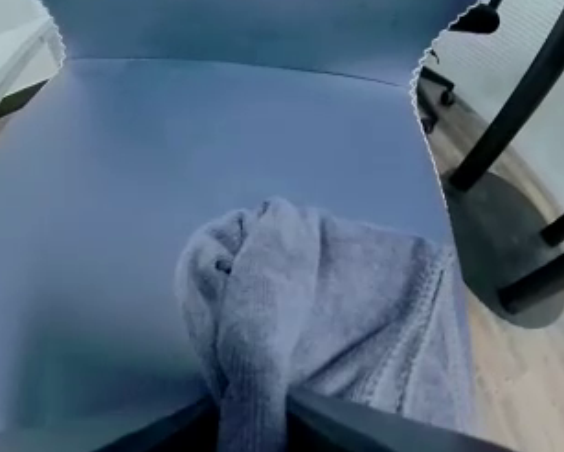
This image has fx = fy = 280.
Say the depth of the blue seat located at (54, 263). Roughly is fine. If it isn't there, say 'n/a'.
12 cm
